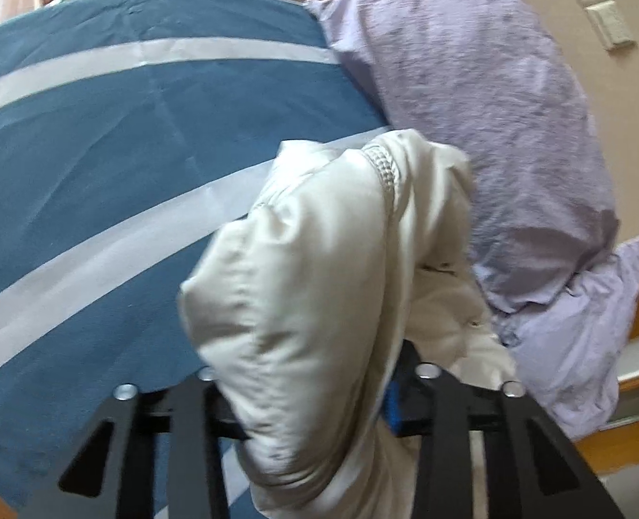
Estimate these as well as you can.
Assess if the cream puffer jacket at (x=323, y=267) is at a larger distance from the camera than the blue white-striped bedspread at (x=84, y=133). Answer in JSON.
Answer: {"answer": false}
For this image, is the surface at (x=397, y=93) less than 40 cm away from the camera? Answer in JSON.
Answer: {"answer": true}
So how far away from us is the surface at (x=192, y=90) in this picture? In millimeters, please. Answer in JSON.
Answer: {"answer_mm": 136}
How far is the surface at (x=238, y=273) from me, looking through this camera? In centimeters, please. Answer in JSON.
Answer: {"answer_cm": 6.6}
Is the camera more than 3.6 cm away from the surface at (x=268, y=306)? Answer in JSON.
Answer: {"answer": true}
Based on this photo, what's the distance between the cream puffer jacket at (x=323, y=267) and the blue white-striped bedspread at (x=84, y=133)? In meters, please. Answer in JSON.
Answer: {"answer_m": 0.126}
